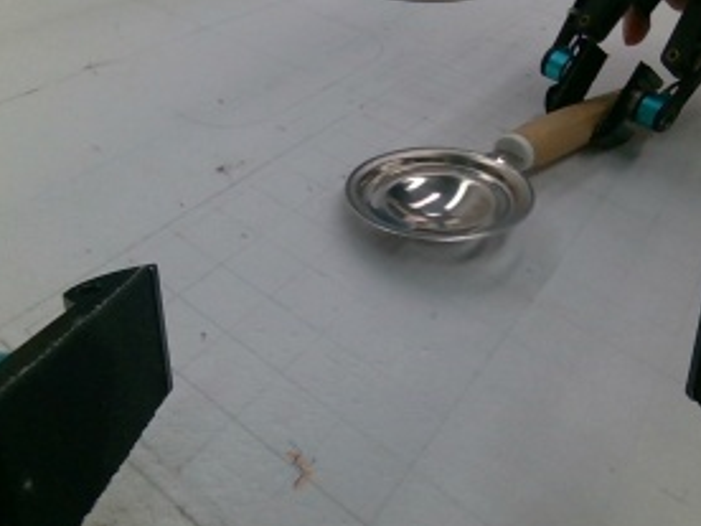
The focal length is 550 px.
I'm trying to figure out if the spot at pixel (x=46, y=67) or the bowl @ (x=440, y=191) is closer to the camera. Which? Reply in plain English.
The nearer one is the bowl @ (x=440, y=191).

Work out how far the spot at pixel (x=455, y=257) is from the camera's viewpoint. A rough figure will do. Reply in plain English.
Around 8 inches.

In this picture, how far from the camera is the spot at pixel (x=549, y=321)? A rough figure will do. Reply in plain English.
Roughly 7 inches from the viewpoint.

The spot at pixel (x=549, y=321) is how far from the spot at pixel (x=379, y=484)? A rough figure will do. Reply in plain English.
Just about 3 inches.

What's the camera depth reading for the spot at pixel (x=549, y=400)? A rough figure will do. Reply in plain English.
The spot at pixel (x=549, y=400) sits about 7 inches away.

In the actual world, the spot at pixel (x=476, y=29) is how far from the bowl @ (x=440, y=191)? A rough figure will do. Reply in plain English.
Estimated: 8 inches.

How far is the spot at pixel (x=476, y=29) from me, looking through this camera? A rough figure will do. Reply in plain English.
The depth is 15 inches.

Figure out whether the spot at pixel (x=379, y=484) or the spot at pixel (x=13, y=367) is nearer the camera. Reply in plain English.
The spot at pixel (x=13, y=367) is nearer the lens.

